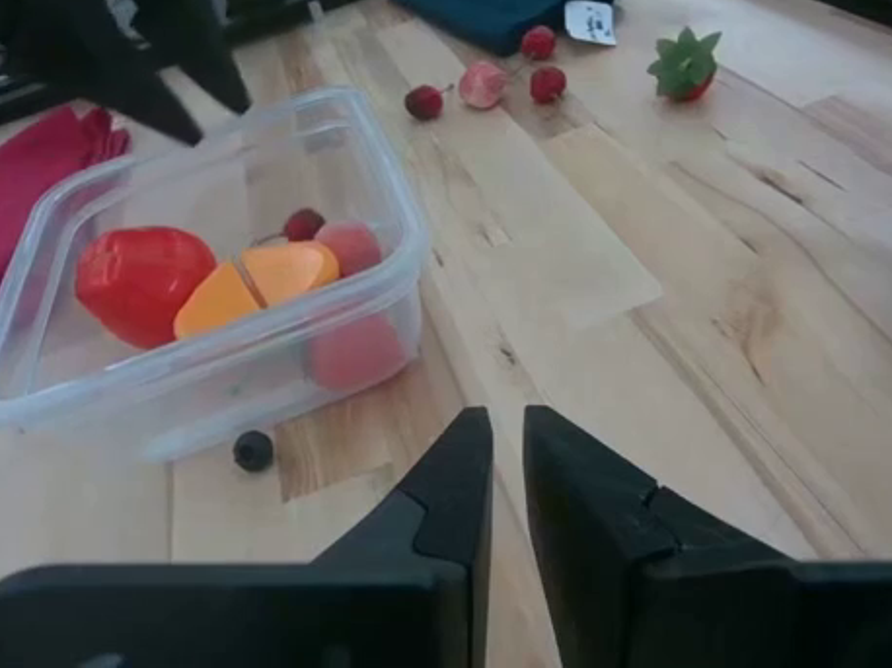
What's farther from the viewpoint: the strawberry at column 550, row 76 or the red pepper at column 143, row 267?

the strawberry

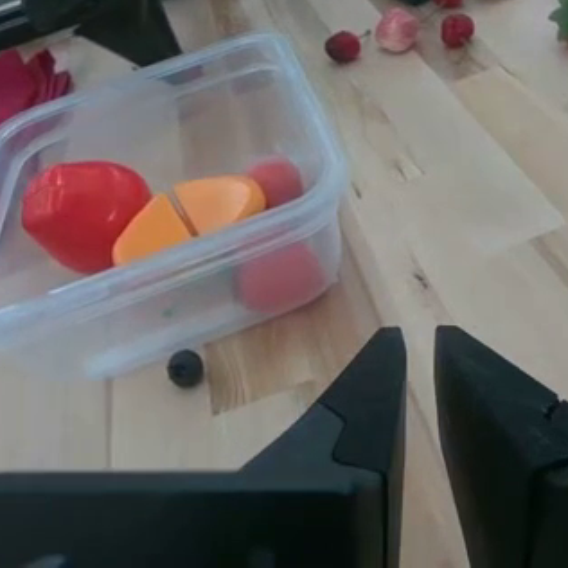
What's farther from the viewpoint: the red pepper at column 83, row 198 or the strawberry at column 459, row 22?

the strawberry

